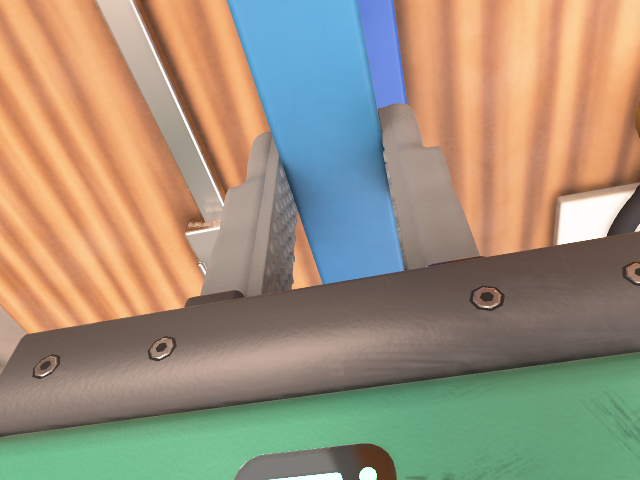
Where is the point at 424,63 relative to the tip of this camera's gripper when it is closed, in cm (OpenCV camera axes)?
(4.1, -4.8, 5.9)

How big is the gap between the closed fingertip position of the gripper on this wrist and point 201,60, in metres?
0.096

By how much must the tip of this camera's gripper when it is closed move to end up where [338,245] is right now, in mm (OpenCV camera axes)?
(1, 33, 2)

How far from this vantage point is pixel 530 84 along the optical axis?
227mm

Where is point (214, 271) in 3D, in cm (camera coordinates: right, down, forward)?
(-2.3, 0.7, 11.1)

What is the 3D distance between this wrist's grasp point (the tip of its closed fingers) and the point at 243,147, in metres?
0.099

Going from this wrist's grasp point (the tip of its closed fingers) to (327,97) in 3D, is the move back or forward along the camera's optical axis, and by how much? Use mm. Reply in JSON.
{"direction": "back", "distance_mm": 32}

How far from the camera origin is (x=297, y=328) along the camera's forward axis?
7.5cm

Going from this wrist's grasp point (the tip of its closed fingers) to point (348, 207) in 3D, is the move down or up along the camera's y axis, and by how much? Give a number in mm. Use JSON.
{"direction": "down", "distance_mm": 21}

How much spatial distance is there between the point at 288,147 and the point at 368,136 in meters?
0.023

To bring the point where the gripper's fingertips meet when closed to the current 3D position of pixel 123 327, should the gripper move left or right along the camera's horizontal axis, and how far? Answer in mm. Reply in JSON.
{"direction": "left", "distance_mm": 39}

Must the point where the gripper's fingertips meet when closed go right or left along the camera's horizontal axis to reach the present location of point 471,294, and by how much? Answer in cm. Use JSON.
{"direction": "right", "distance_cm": 1.7}

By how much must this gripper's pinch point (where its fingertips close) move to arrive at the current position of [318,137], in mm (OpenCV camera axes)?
(-6, 2, -24)

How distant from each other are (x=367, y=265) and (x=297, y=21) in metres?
0.082

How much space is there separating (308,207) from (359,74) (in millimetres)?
44

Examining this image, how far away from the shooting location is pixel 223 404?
70 millimetres

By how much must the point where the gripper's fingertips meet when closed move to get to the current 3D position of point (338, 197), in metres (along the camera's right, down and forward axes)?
(0.000, 0.018, -0.011)

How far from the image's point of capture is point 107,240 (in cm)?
29.0

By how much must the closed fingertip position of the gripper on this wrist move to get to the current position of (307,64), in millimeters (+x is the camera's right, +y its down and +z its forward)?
(-8, -13, -37)

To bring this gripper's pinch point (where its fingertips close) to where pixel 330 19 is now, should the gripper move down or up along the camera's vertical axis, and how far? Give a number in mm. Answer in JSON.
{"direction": "up", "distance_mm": 21}
